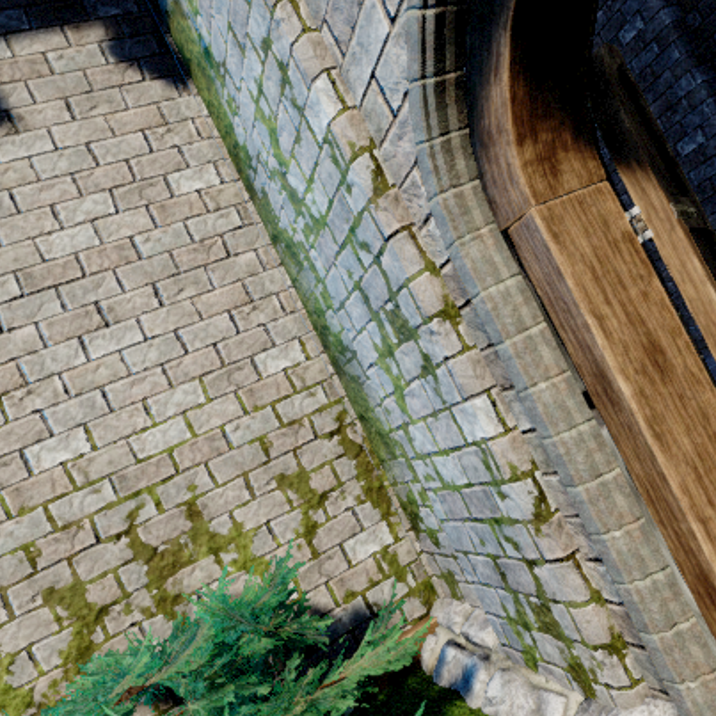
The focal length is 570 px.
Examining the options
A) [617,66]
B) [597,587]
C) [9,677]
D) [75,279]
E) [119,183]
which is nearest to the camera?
[597,587]

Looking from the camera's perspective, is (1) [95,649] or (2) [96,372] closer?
(1) [95,649]

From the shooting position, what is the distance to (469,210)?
77.9 inches

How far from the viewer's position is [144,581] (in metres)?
3.62

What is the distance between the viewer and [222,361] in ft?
13.6

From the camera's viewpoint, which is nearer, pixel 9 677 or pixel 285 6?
pixel 285 6

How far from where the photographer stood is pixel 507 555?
2543 mm

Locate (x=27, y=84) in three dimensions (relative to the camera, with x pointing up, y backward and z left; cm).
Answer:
(194, -431, 237)

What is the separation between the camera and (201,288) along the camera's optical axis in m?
4.26

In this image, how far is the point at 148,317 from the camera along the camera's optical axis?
4097 mm

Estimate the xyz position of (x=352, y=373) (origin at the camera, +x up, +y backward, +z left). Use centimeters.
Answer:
(-13, -402, 3)

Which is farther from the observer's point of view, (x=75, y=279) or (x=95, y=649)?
(x=75, y=279)

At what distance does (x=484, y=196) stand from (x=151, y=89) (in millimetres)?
3601

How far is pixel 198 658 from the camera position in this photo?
108 inches

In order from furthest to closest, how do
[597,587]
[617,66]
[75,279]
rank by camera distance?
[75,279] > [617,66] > [597,587]

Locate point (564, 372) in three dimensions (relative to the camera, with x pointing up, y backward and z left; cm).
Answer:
(-5, -191, -70)

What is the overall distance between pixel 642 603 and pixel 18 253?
165 inches

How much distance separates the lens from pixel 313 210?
9.86 feet

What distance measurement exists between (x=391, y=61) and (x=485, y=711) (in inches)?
122

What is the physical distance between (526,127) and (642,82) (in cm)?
630

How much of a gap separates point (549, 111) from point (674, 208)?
54cm

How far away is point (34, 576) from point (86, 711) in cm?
117

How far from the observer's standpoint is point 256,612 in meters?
3.09
